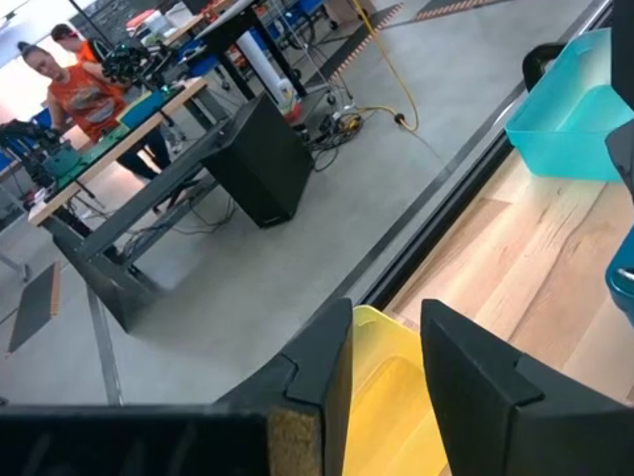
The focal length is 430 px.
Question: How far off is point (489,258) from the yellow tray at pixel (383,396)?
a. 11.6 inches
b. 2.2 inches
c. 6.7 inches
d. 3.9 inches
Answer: c. 6.7 inches

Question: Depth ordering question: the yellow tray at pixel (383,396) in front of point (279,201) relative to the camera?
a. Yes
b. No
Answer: a. Yes

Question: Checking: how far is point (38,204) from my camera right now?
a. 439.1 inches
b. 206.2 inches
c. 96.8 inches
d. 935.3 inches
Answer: c. 96.8 inches

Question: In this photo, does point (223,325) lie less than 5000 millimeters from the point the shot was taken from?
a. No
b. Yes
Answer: b. Yes

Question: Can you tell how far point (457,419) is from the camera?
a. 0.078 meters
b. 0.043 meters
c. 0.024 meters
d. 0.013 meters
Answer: a. 0.078 meters

